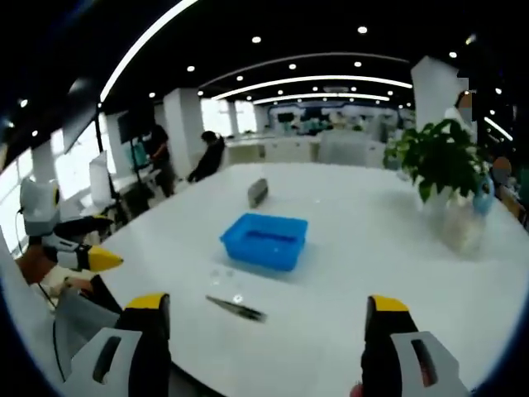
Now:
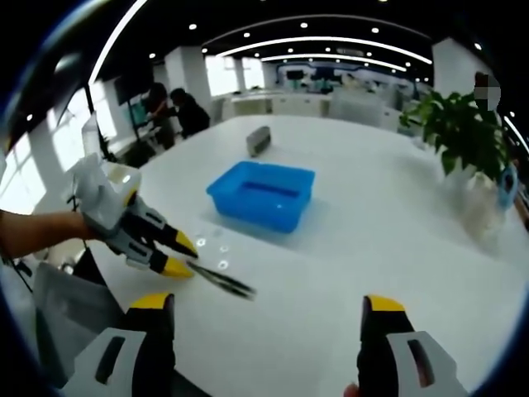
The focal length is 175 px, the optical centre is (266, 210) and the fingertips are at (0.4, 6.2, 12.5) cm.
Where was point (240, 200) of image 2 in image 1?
[248, 246]
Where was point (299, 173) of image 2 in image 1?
[295, 222]
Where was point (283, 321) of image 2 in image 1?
[289, 337]
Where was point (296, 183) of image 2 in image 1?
[292, 231]
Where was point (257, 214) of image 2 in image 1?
[263, 257]
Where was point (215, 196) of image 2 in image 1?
[226, 243]
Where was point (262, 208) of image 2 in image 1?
[266, 253]
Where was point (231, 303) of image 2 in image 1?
[247, 325]
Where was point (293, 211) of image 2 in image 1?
[291, 254]
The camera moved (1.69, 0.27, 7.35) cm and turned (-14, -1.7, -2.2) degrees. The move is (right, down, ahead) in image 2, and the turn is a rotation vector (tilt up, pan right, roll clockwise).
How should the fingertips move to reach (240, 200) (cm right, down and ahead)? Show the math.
Same point in image 1: (248, 246)
Lens distortion: too large to triangulate
Depth by eye ~ 27.6 cm
Right of the camera = (x - centre x) * depth / focal length = (240 - 266) * 27.6 / 175 = -4.1 cm
Down from the camera = (y - centre y) * depth / focal length = (200 - 210) * 27.6 / 175 = -1.6 cm
Offset = (right, down, depth) - fingertips = (-4.1, -1.6, 27.6) - (0.4, 6.2, 12.5) = (-4.5, -7.8, 15.1) cm
If I closed now, would that point be between the fingertips? no
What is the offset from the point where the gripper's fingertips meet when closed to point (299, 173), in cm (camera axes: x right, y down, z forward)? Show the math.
Same point in image 1: (295, 222)
Lens distortion: small
Without the rotation = (295, 222) rotated by (14, 1.7, 2.2) degrees = (301, 180)
Shift in y = 180 - 173 = 7 px, too small to triangulate
Depth by eye ~ 32.6 cm
Right of the camera ~ 6.3 cm
Down from the camera ~ -7.1 cm
Offset = (right, down, depth) - fingertips = (6.3, -7.1, 32.6) - (0.4, 6.2, 12.5) = (5.9, -13.3, 20.1) cm
If I closed now, would that point be between the fingertips? no
